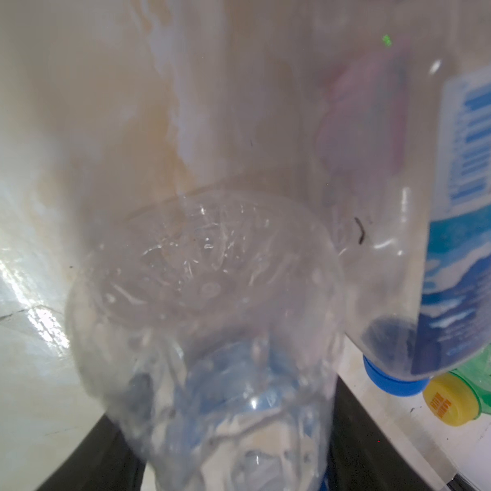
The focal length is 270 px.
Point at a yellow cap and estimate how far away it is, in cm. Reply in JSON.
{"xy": [451, 399], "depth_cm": 19.9}
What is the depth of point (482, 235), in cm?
6.5
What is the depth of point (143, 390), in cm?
7.2
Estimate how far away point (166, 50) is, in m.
0.071
